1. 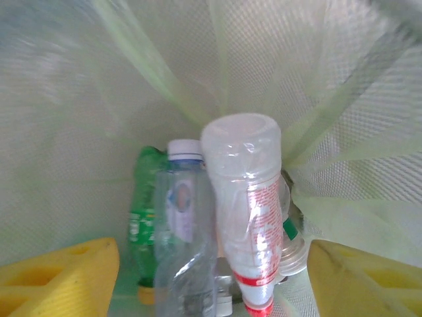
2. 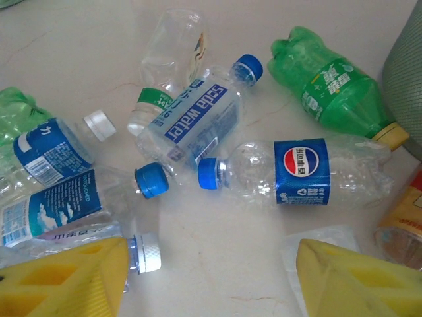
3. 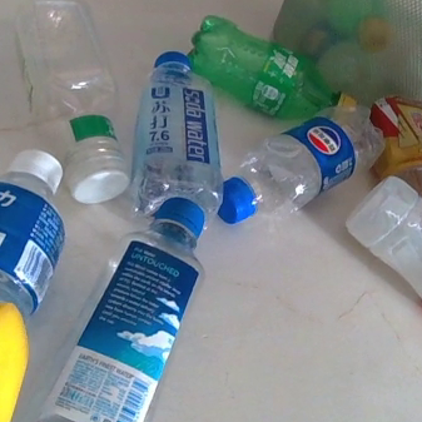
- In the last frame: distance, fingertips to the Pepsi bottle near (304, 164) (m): 0.269
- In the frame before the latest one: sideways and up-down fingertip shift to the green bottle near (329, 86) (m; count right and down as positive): [+0.107, -0.025]
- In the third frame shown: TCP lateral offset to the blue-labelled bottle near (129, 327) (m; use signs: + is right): -0.046
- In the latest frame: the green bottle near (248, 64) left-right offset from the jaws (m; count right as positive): +0.018
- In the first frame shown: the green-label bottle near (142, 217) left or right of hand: left
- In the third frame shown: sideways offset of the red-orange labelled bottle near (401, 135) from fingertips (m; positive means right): +0.149
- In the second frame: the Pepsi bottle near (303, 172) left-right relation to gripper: right
